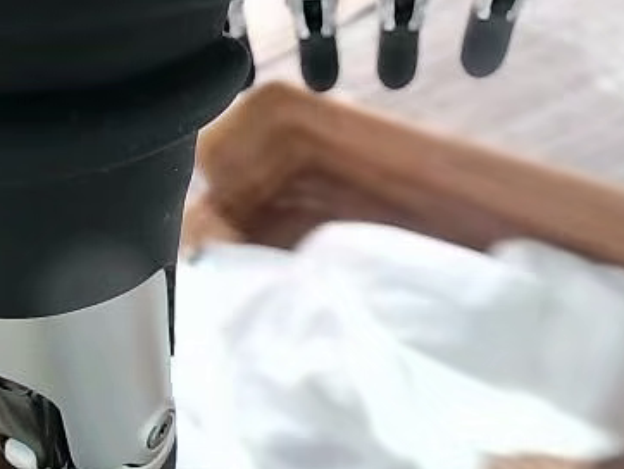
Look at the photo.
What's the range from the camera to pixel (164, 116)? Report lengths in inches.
~2.6 in
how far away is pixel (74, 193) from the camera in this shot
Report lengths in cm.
~7.1 cm
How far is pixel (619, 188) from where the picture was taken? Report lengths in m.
~0.289 m
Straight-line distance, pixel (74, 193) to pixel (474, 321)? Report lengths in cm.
~31.2 cm
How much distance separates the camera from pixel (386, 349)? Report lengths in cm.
~35.5 cm
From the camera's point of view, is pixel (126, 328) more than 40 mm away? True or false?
True
